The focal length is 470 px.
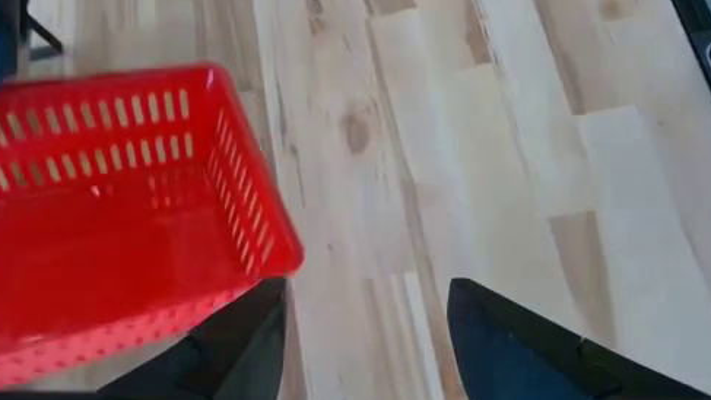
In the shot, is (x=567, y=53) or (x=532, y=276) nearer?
(x=532, y=276)

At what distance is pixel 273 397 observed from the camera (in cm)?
9.0

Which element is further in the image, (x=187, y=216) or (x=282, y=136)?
(x=282, y=136)

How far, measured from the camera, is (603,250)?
1.054ft

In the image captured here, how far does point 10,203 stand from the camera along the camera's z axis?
301mm

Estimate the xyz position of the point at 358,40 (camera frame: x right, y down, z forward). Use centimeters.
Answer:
(0.2, -12.9, 38.8)

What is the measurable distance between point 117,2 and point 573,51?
0.391 metres

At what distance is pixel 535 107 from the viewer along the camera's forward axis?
0.357 m

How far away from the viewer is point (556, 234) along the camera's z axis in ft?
1.073

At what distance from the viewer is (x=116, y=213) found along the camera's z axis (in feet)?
1.029

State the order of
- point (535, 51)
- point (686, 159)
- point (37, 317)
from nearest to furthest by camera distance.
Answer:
point (37, 317)
point (686, 159)
point (535, 51)

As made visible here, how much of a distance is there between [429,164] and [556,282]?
0.388 feet

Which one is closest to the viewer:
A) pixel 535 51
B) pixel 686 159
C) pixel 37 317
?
pixel 37 317

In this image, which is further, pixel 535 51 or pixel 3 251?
pixel 535 51

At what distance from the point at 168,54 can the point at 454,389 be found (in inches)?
13.68

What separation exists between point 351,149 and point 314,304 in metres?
0.118

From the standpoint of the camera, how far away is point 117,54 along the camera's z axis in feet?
1.334

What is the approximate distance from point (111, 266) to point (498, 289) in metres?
0.258

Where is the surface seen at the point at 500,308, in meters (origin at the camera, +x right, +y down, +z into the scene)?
(0.027, 0.020, 0.088)

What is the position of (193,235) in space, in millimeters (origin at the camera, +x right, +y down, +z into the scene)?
(-111, 25, 318)

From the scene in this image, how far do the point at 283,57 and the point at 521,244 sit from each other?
23.5 cm

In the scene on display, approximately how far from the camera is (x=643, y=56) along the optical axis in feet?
1.188

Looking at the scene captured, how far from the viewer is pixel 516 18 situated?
0.381m
